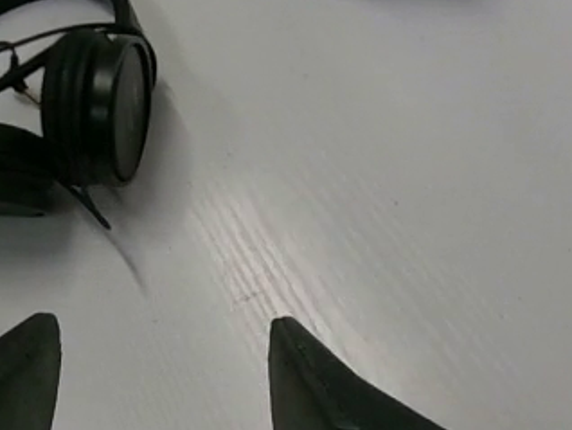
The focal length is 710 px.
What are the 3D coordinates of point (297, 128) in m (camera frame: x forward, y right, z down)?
(0.329, 0.004, -0.039)

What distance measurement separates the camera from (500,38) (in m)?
0.334

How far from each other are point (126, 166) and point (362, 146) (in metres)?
0.104

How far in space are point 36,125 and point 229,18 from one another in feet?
0.367

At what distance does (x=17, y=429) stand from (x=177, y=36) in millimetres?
284

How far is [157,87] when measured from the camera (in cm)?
35.1

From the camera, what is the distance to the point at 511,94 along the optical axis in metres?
0.321

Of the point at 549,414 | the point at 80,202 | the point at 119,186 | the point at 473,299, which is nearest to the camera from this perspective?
the point at 549,414

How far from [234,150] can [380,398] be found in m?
0.238

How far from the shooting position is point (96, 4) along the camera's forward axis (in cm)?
38.1

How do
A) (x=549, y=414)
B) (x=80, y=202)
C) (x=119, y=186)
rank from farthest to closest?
(x=80, y=202) → (x=119, y=186) → (x=549, y=414)

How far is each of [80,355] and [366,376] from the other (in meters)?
0.121

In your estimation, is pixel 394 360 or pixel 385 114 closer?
pixel 394 360

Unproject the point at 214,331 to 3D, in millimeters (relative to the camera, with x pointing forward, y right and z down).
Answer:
(292, -30, 49)

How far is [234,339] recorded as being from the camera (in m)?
0.290

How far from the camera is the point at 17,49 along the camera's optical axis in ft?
1.231

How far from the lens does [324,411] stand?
9.4cm

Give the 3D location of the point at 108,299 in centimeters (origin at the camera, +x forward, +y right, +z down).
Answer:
(30.5, -7.8, 3.7)

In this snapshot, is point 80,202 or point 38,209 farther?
point 80,202

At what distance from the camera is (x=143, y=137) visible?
330mm

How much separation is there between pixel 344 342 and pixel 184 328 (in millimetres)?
67

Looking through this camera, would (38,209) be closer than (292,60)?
Yes

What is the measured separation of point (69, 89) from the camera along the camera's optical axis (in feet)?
0.904
